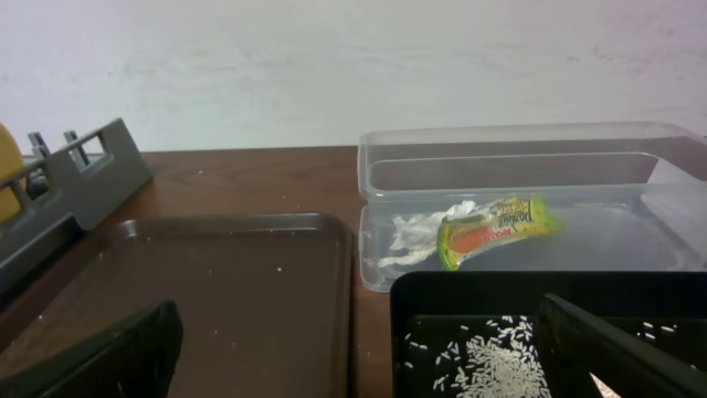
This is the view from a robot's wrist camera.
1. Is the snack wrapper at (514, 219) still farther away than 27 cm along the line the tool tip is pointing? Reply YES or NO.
NO
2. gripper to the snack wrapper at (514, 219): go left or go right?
right
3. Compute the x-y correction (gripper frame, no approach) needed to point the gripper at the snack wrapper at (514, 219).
13.9 cm right, 7.3 cm down
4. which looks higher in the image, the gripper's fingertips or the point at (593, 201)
the point at (593, 201)
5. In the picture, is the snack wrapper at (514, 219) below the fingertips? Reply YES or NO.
NO
